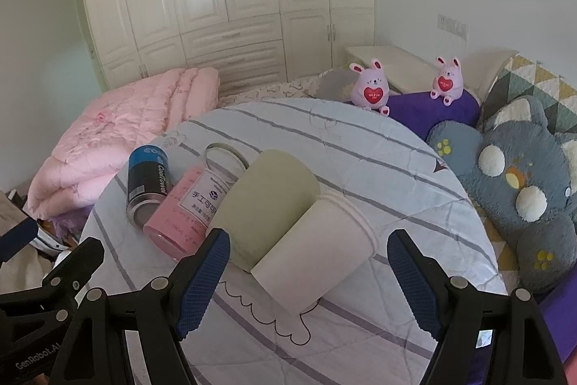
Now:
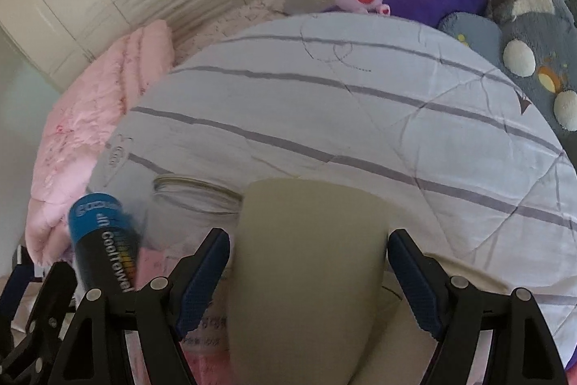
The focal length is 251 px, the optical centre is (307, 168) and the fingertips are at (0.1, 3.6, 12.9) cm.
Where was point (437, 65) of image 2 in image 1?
[383, 140]
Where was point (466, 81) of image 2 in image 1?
[399, 150]
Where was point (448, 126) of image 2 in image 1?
[375, 170]
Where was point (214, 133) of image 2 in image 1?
[242, 146]
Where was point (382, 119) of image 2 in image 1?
[336, 161]
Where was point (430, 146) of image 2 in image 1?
[359, 177]
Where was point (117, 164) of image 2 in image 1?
[170, 146]
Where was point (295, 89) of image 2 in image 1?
[294, 137]
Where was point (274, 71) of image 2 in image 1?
[287, 126]
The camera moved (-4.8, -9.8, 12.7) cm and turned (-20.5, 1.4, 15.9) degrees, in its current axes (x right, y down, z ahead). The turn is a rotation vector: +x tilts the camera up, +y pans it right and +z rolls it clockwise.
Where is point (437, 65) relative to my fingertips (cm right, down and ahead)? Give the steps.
Match in image 1: (383, 140)
Lens distortion: too large to triangulate
Depth by eye ≈ 19.6 cm
Right of the camera ≈ 12.1 cm
Down from the camera ≈ -9.6 cm
Offset = (right, down, depth) - fingertips = (12.1, -9.6, 19.6) - (0.1, 3.6, 12.9) = (12.0, -13.2, 6.7) cm
Is that point where the fingertips would close? no
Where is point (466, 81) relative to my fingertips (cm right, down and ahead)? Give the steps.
Match in image 1: (399, 150)
Lens distortion: too large to triangulate
Depth by eye ≈ 18.3 cm
Right of the camera ≈ 14.3 cm
Down from the camera ≈ -7.9 cm
Offset = (right, down, depth) - fingertips = (14.3, -7.9, 18.3) - (0.1, 3.6, 12.9) = (14.2, -11.5, 5.4) cm
Is that point where the fingertips would close? no
